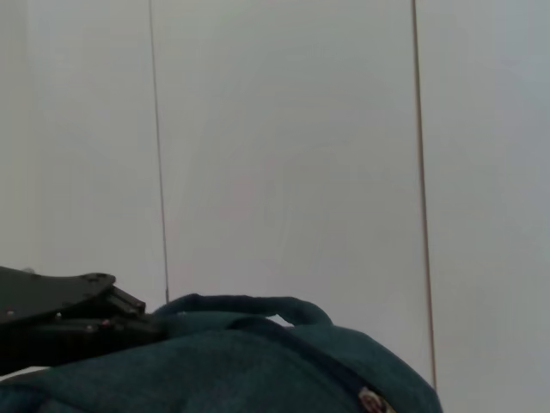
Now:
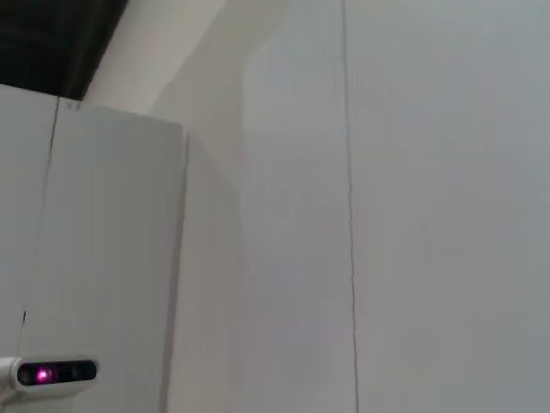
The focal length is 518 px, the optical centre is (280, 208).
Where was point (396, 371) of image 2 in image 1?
[199, 204]
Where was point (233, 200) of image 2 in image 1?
[17, 26]
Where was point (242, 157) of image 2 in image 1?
out of view
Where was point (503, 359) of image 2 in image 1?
[296, 180]
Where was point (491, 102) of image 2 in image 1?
out of view
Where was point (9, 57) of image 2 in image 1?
out of view
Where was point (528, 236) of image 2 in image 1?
[325, 47]
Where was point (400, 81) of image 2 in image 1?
out of view
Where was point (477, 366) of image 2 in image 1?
[273, 191]
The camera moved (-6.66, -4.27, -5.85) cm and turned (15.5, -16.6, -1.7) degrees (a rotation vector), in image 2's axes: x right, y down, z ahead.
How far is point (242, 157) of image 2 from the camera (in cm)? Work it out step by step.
Match in image 1: out of view, so can't triangulate
Depth ≈ 116.5 cm
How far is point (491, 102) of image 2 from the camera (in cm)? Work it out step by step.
Match in image 1: out of view, so can't triangulate
Depth ≈ 59.9 cm
